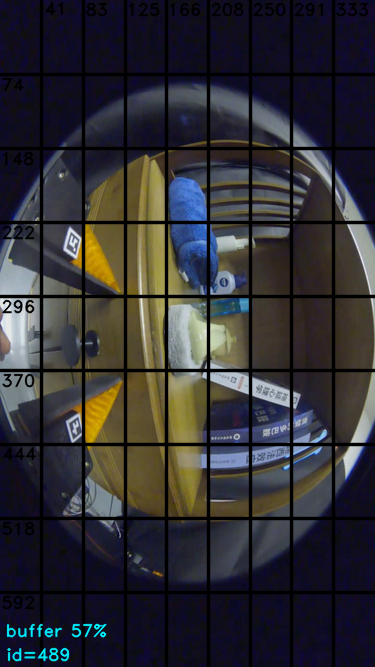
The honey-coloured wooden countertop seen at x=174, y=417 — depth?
roughly 15.7 cm
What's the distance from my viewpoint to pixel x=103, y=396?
roughly 11.1 cm
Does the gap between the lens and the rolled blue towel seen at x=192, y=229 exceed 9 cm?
yes
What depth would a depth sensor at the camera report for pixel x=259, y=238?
roughly 39.6 cm
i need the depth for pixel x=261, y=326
roughly 42.9 cm
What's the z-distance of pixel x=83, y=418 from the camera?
roughly 7.9 cm
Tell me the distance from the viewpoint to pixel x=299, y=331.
roughly 39.0 cm
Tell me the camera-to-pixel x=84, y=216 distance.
roughly 6.4 cm
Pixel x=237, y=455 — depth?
roughly 22.3 cm
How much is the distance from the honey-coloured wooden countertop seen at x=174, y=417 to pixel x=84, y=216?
roughly 18.5 cm
